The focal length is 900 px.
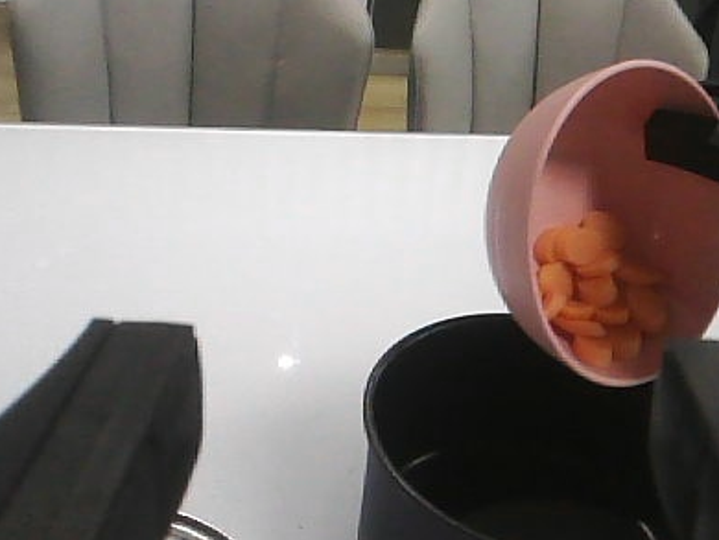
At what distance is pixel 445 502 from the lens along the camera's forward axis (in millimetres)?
481

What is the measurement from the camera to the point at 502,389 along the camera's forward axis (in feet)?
1.631

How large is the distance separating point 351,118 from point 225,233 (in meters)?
0.606

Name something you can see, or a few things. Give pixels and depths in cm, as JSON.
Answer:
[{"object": "pot", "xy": [507, 496], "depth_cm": 48.6}, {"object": "bowl", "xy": [581, 172], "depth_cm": 41.0}]

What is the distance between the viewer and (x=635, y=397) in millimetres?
459

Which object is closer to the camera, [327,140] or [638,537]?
[638,537]

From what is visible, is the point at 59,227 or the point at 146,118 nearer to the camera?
the point at 59,227

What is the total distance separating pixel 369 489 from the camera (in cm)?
41.9

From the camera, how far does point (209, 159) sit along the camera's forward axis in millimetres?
832

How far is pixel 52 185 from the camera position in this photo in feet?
2.494

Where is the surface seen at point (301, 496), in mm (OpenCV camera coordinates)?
(-29, 115, 482)

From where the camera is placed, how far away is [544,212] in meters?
0.403

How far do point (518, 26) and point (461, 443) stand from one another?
3.248 ft

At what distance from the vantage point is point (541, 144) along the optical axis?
33.5 cm

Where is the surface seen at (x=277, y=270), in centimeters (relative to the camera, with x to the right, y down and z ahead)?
(-6.0, 0.0, 67.9)

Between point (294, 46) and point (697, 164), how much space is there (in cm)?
98.4

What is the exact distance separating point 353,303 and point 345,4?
0.722 metres

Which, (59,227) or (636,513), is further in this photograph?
(59,227)
